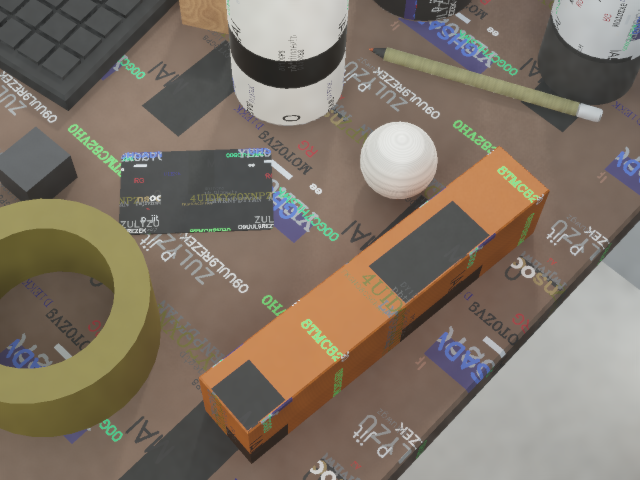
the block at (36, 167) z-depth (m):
0.60
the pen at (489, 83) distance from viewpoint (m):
0.65
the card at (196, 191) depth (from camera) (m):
0.62
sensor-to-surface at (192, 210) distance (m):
0.61
